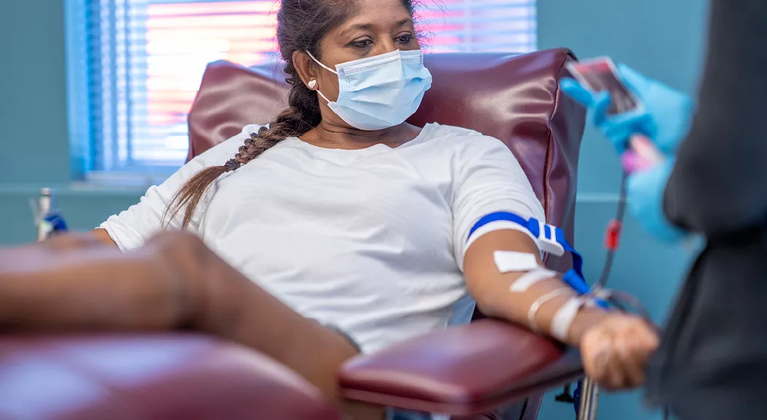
- The t-shirt sleeve located at <164, 193> — real length? Reply in plain English.
- Roughly 0.27m at its longest.
- how far away is the blue surgical face mask from the camera in this shot
Reply in plain English.
- Looks like 1.77m.
